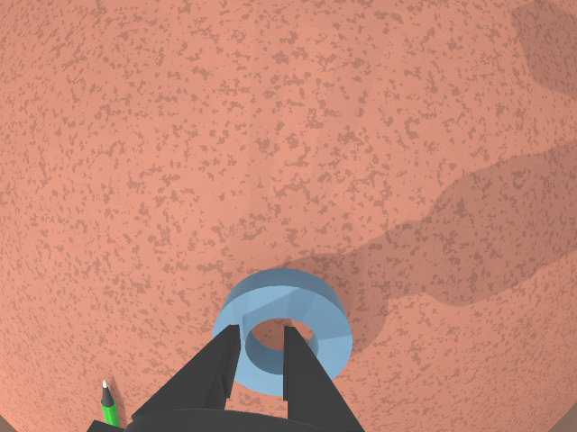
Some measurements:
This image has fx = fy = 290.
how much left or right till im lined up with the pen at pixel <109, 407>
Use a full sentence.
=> With respect to the gripper tips, the lateral displacement of the pen at pixel <109, 407> is 11 centimeters left.
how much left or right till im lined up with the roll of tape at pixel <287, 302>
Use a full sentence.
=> With respect to the gripper tips, the lateral displacement of the roll of tape at pixel <287, 302> is 1 centimeter right.
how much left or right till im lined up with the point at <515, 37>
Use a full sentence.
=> With respect to the gripper tips, the lateral displacement of the point at <515, 37> is 14 centimeters right.
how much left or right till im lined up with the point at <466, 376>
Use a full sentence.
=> With respect to the gripper tips, the lateral displacement of the point at <466, 376> is 13 centimeters right.
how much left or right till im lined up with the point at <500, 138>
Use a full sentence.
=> With respect to the gripper tips, the lateral displacement of the point at <500, 138> is 12 centimeters right.
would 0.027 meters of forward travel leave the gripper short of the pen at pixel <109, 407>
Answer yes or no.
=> no
